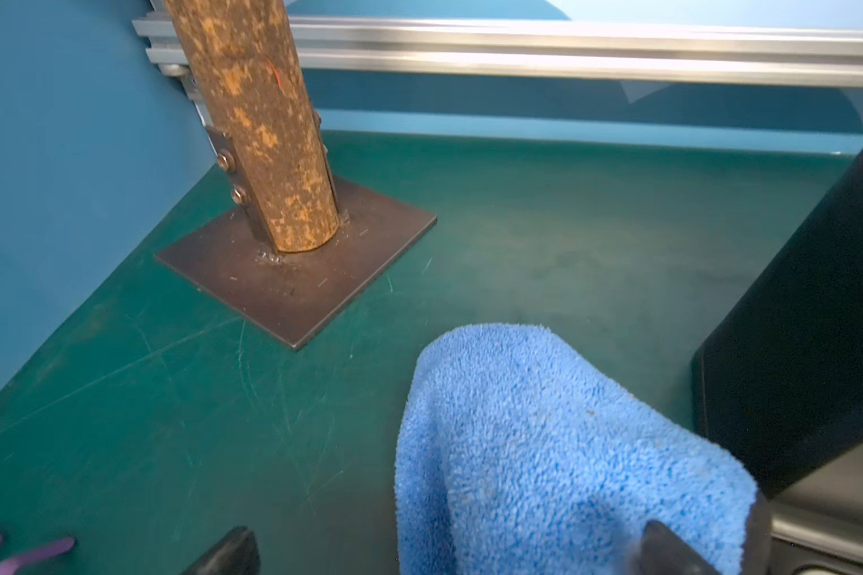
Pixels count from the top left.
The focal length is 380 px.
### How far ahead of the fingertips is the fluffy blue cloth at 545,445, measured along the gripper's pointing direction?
Roughly 9 mm ahead of the tips.

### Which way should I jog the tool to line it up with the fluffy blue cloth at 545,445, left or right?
Looks like right.

